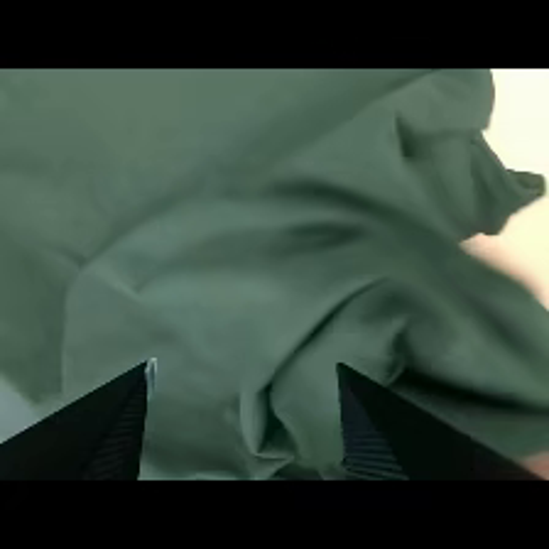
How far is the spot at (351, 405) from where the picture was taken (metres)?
It's 0.178 m away.

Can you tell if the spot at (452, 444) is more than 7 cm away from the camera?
Yes.

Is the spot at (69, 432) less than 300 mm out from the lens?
Yes.

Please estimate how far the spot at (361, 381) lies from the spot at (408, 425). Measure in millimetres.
Best guess: 37 mm.

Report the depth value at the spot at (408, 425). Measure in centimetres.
15.4 cm or so.

